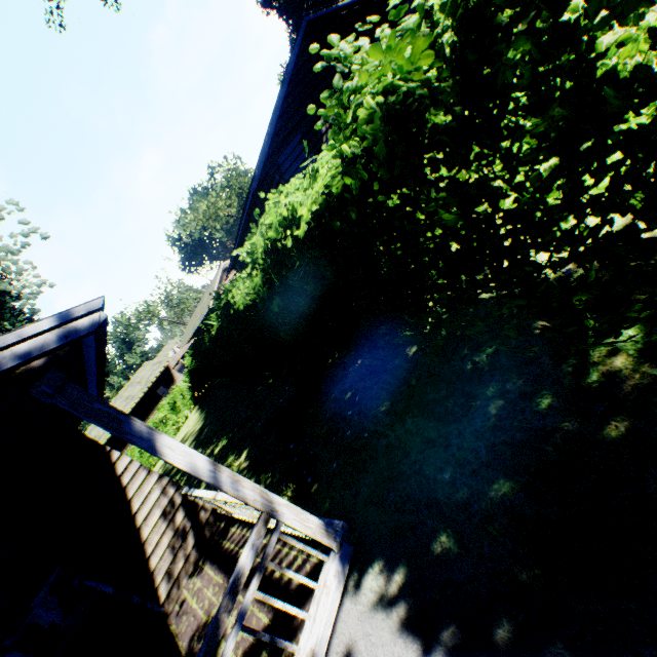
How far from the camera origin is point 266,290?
4848mm

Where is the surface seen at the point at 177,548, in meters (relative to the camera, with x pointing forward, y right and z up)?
(6.91, -3.19, -4.63)

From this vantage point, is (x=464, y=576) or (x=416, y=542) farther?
(x=416, y=542)

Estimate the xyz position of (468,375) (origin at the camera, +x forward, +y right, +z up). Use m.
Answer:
(4.02, 1.71, -0.57)

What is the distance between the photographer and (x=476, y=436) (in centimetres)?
338

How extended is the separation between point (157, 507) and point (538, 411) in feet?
24.5

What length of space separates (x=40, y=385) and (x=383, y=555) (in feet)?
11.8

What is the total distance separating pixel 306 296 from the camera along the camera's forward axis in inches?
187

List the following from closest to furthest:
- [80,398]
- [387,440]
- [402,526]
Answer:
[80,398] < [402,526] < [387,440]

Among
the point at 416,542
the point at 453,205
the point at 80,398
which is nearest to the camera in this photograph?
the point at 453,205

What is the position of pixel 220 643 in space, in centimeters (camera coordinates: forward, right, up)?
(457, -151, -437)

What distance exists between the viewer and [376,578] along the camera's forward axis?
130 inches

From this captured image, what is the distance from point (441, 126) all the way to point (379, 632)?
400 cm

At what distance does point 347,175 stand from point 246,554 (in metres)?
3.65

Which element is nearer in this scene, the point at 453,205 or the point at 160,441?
the point at 453,205

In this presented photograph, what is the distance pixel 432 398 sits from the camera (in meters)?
4.21

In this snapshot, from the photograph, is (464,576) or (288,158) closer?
(464,576)

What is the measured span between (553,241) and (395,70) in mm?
1355

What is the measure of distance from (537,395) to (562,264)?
1.40 m

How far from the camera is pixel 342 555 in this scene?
11.8 ft

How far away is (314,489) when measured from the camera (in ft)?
17.2

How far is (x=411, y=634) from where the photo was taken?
2.71 metres

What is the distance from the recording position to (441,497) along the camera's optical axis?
3.27 meters
